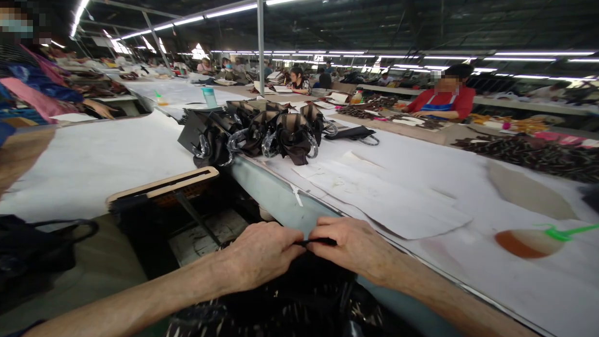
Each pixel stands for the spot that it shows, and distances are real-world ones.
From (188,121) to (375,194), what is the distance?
75.9cm

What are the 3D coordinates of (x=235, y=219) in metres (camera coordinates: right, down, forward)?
(-0.441, 0.461, 1.018)

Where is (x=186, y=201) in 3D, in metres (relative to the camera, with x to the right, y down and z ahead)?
(-0.361, 0.139, 0.458)

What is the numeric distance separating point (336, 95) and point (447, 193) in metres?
2.045

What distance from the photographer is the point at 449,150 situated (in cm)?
86.0

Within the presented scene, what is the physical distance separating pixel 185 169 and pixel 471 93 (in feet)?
7.217

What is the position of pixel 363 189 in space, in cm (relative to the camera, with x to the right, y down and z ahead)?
(20.0, 8.5, 50.1)

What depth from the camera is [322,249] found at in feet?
0.671

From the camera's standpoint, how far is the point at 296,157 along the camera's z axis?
54.4cm

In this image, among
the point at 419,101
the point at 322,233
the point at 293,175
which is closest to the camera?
the point at 322,233

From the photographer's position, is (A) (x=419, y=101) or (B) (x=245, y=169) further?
(A) (x=419, y=101)

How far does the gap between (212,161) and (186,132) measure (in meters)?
0.220

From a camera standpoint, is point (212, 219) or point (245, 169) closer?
point (245, 169)

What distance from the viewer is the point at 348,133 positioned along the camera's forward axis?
2.603 ft

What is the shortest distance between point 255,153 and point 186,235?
2.882ft

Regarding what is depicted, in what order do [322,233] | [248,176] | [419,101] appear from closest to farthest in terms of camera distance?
1. [322,233]
2. [248,176]
3. [419,101]

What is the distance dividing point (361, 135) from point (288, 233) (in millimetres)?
803

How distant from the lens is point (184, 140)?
569mm

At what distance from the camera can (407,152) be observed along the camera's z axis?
774 millimetres

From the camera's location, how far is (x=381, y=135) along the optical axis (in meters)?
0.930

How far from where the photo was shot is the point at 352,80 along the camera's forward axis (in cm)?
438.4

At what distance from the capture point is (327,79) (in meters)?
4.519
